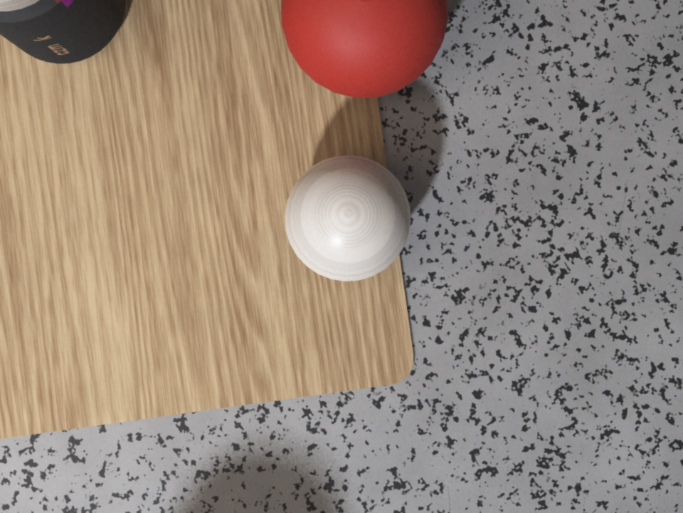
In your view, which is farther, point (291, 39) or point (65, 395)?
point (65, 395)

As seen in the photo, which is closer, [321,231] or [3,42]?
[321,231]

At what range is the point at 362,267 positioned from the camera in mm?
403

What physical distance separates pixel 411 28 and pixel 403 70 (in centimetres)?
2.0

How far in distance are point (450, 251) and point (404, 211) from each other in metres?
0.05

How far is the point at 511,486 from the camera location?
1.467 feet

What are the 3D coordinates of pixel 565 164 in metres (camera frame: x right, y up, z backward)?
(0.109, 0.044, -0.451)

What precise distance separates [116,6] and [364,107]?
0.410 feet

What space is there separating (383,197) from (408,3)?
81 mm

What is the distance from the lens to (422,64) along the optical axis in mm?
406

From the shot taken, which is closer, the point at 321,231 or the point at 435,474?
the point at 321,231

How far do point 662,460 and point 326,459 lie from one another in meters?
0.16

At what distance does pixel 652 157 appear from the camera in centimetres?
45.1

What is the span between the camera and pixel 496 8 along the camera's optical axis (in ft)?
1.49

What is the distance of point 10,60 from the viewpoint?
45.1 cm

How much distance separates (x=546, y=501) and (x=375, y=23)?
23.8cm

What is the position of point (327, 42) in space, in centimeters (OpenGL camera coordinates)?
(-0.6, 9.0, -38.9)

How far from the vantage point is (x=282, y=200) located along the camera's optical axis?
0.45m

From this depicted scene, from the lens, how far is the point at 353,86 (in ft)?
1.33

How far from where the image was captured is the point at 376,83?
15.79 inches

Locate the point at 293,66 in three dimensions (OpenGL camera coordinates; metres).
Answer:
(-0.023, 0.092, -0.450)
